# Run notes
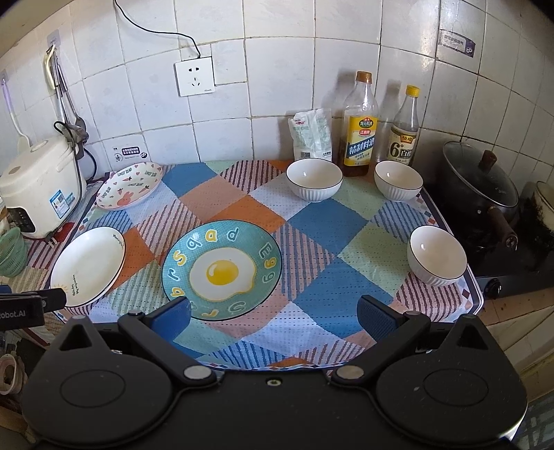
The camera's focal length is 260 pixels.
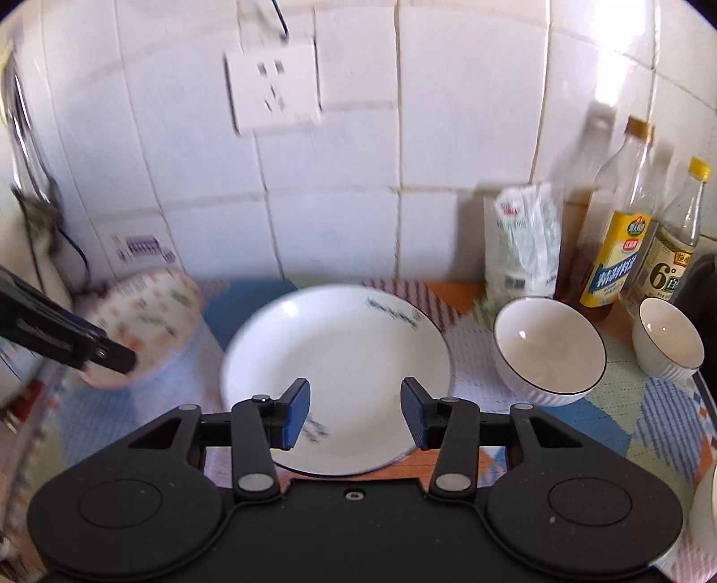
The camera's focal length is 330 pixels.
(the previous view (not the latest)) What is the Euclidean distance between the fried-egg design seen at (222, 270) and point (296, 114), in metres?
0.398

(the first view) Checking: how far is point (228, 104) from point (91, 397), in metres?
0.635

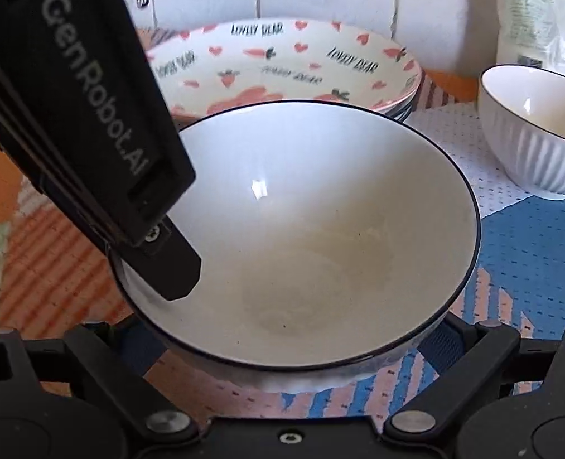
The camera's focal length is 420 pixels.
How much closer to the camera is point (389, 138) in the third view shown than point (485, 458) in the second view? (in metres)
0.105

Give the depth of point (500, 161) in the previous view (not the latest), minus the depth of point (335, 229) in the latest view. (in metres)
0.155

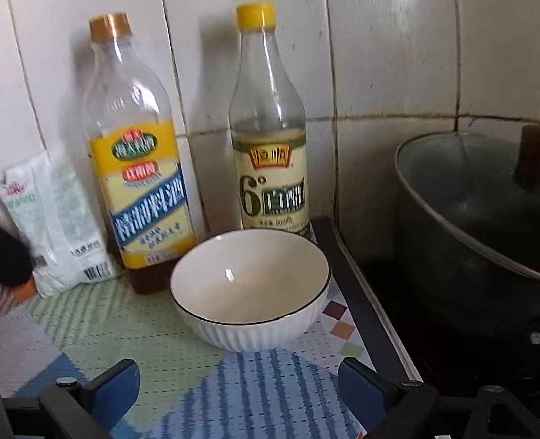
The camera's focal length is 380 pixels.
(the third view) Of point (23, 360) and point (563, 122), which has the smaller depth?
point (23, 360)

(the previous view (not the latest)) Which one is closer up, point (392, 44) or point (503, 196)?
point (503, 196)

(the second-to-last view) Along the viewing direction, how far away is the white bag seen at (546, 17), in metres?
0.261

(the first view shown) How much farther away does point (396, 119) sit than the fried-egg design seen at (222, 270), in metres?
0.103

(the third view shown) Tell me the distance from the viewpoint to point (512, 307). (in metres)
0.172

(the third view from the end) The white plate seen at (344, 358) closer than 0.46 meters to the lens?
Yes.

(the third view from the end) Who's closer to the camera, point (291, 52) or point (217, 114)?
point (291, 52)

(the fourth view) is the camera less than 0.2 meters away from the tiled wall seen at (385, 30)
No.

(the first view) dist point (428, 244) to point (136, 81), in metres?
0.750

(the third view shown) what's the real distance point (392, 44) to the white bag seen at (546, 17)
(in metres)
0.143

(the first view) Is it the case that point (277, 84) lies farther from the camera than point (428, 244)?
Yes.

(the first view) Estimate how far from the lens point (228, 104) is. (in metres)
0.551

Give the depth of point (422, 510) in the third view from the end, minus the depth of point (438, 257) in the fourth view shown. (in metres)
-0.206

